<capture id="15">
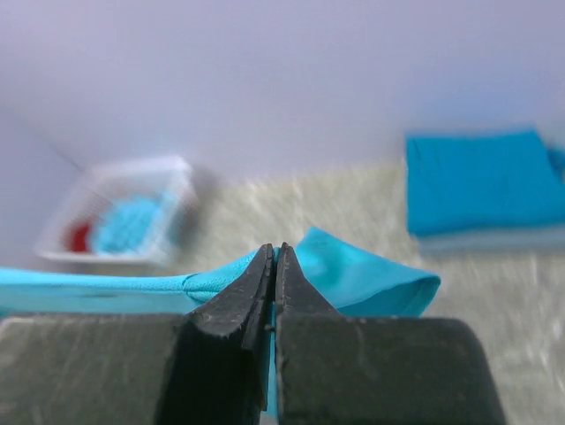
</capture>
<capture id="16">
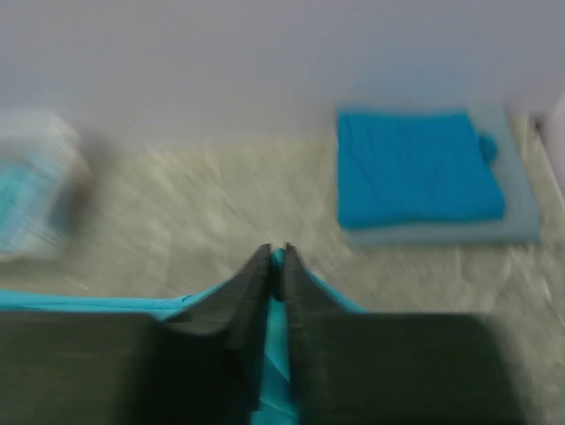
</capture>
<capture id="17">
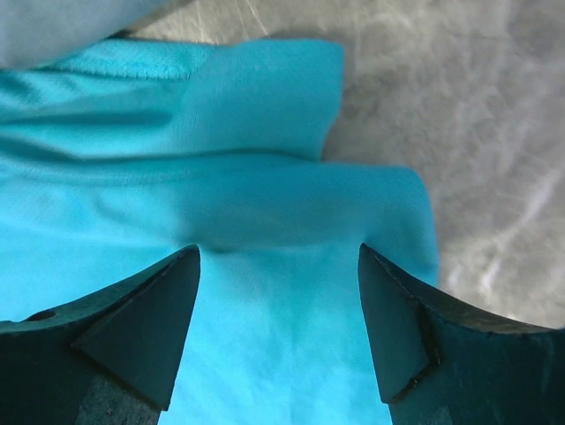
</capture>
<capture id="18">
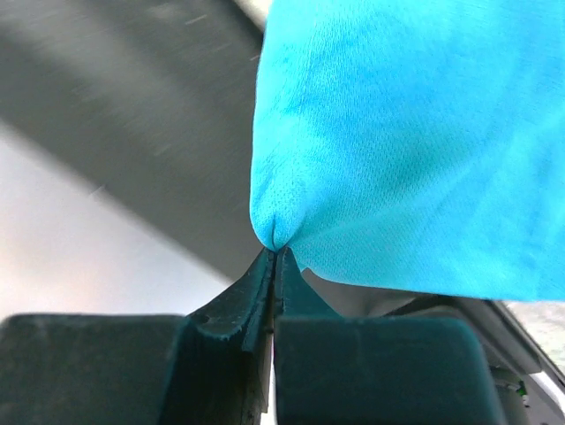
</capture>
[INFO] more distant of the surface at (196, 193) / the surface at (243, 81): The surface at (196, 193).
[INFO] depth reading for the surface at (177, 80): 0.130 metres.
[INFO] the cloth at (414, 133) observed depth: 0.125 metres.
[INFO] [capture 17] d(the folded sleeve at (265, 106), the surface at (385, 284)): 0.071 metres.
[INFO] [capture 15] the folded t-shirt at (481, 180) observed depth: 0.517 metres.
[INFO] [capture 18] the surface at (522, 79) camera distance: 0.114 metres.
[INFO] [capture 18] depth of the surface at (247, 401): 0.068 metres.
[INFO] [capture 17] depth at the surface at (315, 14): 0.116 metres.
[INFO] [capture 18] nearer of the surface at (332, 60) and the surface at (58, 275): The surface at (332, 60).
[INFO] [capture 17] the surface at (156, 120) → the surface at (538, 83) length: 0.138 metres.
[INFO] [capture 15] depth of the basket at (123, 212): 0.810 metres.
